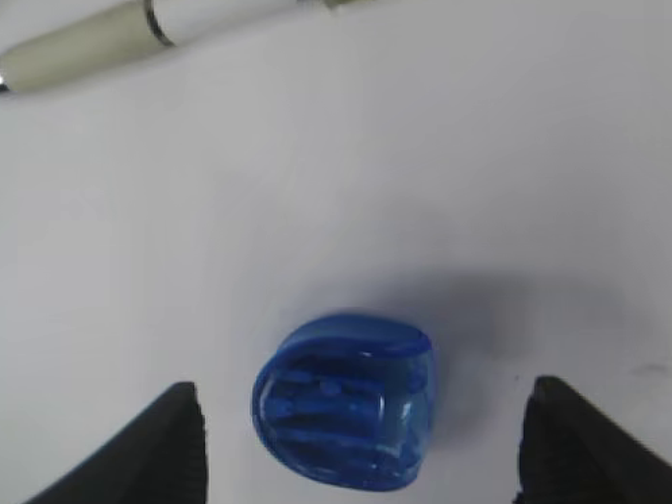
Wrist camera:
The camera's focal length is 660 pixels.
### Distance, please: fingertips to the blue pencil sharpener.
2.8 cm

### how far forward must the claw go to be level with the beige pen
5.6 cm

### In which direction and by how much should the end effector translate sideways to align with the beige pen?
4.2 cm left

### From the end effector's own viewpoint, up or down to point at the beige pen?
up

